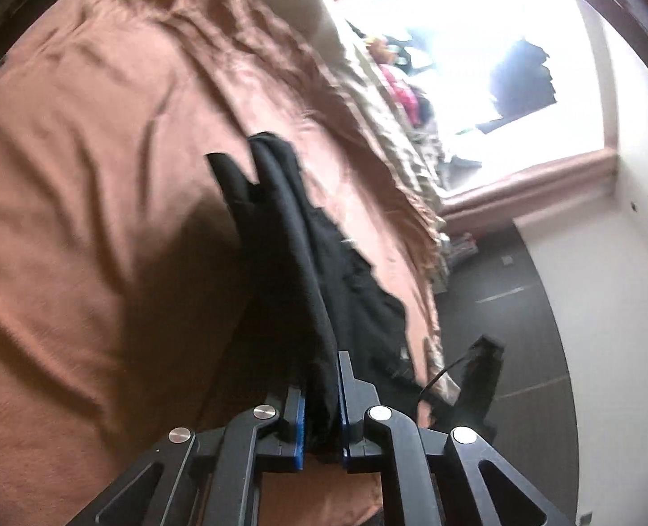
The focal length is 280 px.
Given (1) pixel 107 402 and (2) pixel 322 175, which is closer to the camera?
(1) pixel 107 402

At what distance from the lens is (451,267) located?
1992mm

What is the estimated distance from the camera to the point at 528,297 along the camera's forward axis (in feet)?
5.034

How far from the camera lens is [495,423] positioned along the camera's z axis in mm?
1214

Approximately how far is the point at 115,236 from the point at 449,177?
234.9 cm

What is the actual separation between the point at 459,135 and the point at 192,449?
2.897 meters

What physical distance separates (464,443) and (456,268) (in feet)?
7.264

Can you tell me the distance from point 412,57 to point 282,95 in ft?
6.073

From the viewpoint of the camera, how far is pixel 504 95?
143.9 centimetres

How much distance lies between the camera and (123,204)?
182 mm

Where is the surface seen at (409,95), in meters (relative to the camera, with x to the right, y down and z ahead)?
(0.560, -1.111, 1.500)

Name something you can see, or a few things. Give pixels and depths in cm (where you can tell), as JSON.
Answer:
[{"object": "brown bed cover", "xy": [93, 199], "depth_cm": 15.7}, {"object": "black garment", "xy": [299, 254]}, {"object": "bright window", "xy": [474, 57]}]

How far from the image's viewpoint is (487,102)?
1573 mm

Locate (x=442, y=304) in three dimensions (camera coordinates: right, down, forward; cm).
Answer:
(89.5, 29.9, 193.0)

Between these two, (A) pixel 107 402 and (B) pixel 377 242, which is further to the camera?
(B) pixel 377 242

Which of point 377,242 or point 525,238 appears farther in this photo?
point 525,238

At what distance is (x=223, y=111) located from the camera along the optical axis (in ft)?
1.161

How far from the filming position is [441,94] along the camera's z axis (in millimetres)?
1978
